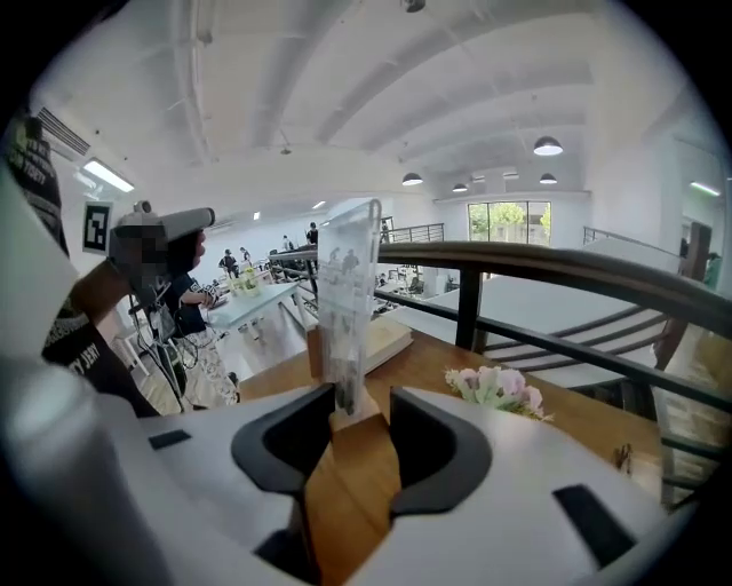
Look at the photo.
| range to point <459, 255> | 0.4 meters |
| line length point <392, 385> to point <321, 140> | 5.2 meters |
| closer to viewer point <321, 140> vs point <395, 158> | point <321, 140> |
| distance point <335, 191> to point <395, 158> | 2.4 meters |
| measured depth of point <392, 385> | 0.4 meters |
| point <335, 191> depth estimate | 4.1 meters |
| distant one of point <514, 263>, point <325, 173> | point <325, 173> |
